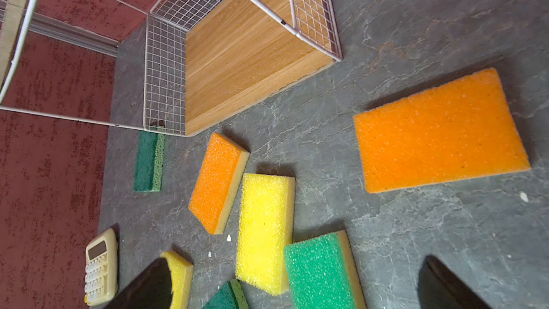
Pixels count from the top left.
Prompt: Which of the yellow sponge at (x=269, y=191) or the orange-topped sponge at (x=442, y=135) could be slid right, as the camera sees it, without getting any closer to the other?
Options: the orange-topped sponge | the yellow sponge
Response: the orange-topped sponge

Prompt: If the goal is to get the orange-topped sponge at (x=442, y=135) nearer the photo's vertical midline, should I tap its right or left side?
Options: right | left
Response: right

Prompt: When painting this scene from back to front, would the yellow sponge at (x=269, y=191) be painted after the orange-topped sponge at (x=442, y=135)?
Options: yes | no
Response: no

